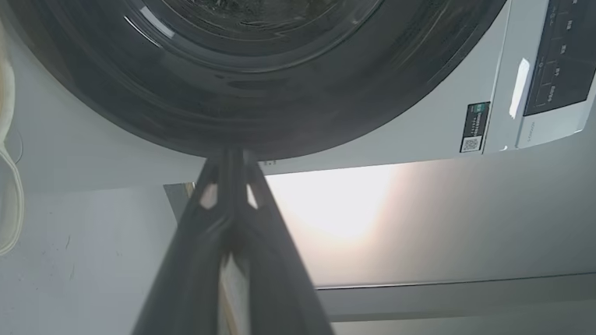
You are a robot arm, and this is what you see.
From this vantage point, how far off is the point at (410,8)?
Options: 25.5 cm | 76.8 cm | 36.9 cm | 53.2 cm
-> 36.9 cm
In this picture, how far from the camera is the point at (382,54)?
Options: 39.2 cm | 24.5 cm | 62.9 cm
-> 39.2 cm
Find the distance between the point at (57,106) and the camera.
Options: 23.1 cm | 44.9 cm | 87.3 cm
-> 44.9 cm
